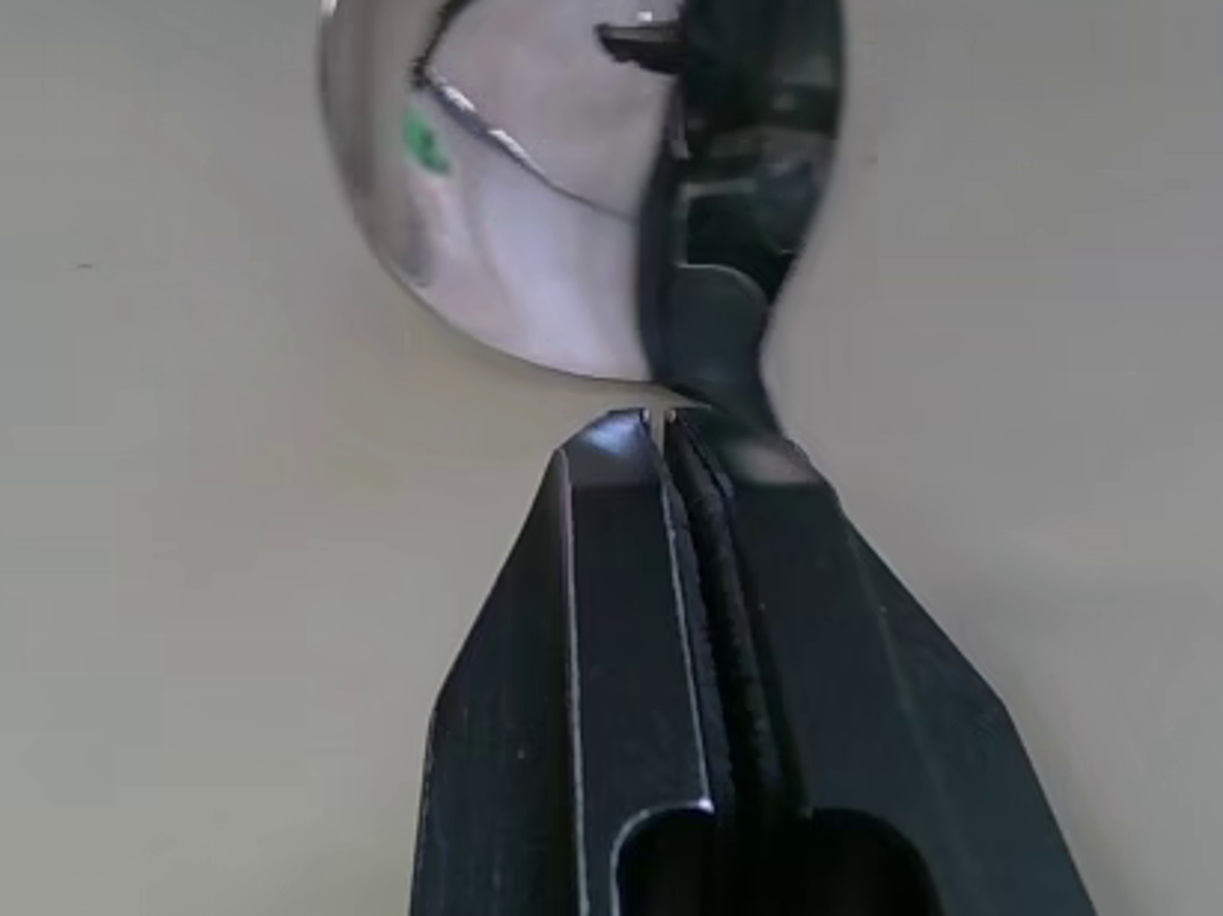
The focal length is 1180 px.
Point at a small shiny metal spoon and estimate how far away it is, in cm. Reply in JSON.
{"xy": [528, 7], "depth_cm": 9.5}
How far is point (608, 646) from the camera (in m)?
0.066
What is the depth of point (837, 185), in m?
0.108
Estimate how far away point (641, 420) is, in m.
0.101
